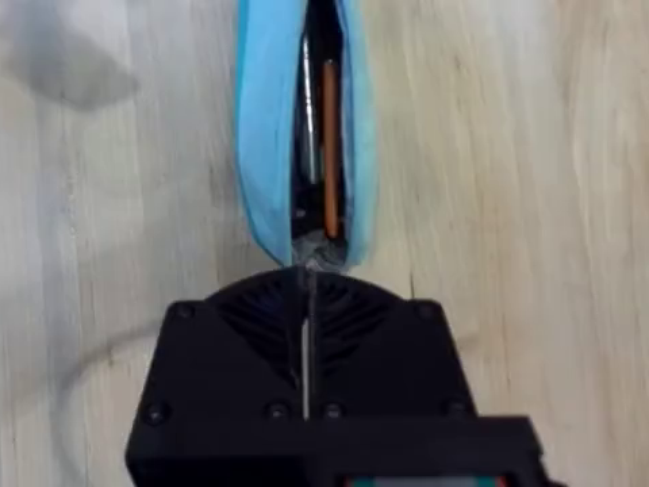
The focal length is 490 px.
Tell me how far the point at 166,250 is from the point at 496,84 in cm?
27.2

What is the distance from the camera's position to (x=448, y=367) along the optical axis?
14.3cm

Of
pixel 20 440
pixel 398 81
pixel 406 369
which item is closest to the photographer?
pixel 406 369

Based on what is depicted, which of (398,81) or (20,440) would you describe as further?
(398,81)

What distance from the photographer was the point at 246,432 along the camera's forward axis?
0.371ft

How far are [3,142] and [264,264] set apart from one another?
19.2cm

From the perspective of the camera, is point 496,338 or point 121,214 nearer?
point 121,214

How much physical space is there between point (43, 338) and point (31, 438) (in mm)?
64

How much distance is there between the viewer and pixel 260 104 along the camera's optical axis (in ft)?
0.936

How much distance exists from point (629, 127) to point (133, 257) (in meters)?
0.384

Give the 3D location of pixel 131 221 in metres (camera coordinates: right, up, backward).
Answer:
(-0.131, 0.015, -0.330)

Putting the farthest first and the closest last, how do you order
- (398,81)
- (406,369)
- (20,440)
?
(398,81), (20,440), (406,369)

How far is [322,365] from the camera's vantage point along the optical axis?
0.475ft

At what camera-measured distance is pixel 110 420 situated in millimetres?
320

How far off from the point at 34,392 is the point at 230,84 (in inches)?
9.64

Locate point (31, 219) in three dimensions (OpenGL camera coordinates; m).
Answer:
(-0.195, 0.016, -0.319)

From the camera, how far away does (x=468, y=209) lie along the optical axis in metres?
0.369

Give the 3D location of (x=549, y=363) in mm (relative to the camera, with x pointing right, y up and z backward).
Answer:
(164, -88, -371)

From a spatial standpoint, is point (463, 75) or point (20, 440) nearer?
point (20, 440)

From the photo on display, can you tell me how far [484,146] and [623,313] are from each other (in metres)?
0.164

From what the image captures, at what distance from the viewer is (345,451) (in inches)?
4.20

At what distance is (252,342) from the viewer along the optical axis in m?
0.156

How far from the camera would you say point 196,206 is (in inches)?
13.30
